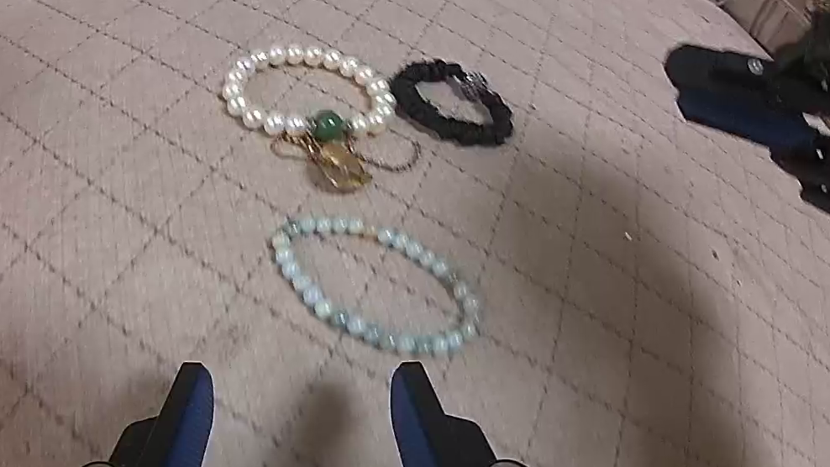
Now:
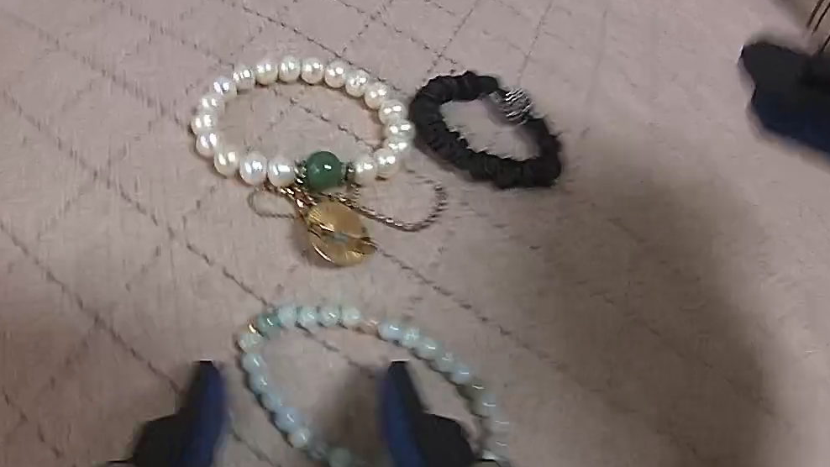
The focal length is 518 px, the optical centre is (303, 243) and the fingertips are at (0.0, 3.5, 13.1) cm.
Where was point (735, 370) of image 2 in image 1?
[670, 288]
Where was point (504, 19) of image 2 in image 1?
[465, 21]
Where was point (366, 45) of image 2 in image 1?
[353, 39]
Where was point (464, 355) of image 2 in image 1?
[441, 256]
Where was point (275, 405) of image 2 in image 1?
[305, 288]
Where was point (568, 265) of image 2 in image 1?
[520, 200]
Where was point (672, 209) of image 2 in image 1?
[606, 165]
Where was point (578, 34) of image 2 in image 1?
[528, 33]
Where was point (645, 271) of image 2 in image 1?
[586, 208]
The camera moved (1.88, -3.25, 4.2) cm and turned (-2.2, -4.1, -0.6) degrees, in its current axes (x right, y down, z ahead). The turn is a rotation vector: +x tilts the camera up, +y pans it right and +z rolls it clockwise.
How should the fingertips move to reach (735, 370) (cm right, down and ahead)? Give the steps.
Match in image 1: (670, 288)
Lens distortion: too large to triangulate
Depth ≈ 13.7 cm
Right of the camera ≈ 16.0 cm
Down from the camera ≈ 4.7 cm
Offset = (right, down, depth) - fingertips = (16.0, 4.7, 13.7) - (0.0, 3.5, 13.1) = (16.0, 1.2, 0.6) cm
Between the fingers? no
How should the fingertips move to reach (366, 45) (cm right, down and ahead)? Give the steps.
Match in image 1: (353, 39)
Lens distortion: too large to triangulate
Depth ≈ 20.4 cm
Right of the camera ≈ 2.6 cm
Down from the camera ≈ -8.3 cm
Offset = (right, down, depth) - fingertips = (2.6, -8.3, 20.4) - (0.0, 3.5, 13.1) = (2.6, -11.8, 7.3) cm
Between the fingers? no
